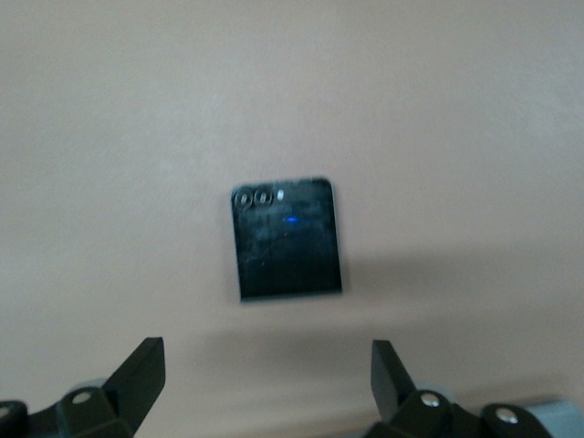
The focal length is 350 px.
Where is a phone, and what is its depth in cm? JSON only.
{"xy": [285, 224], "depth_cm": 24.6}
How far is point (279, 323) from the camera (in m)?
0.255
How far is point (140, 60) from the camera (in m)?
0.252
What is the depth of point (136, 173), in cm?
25.5
